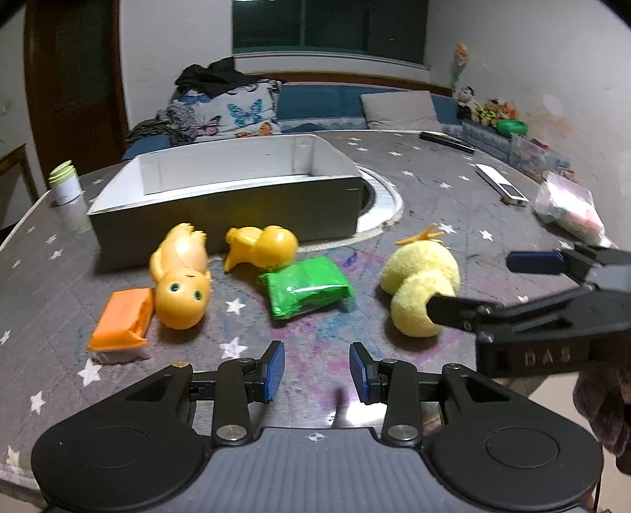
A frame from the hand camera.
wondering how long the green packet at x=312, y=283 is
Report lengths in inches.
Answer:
About 2.4 inches.
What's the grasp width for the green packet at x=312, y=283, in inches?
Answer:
About 1.6 inches.
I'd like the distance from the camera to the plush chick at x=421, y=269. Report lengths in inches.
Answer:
About 8.1 inches.
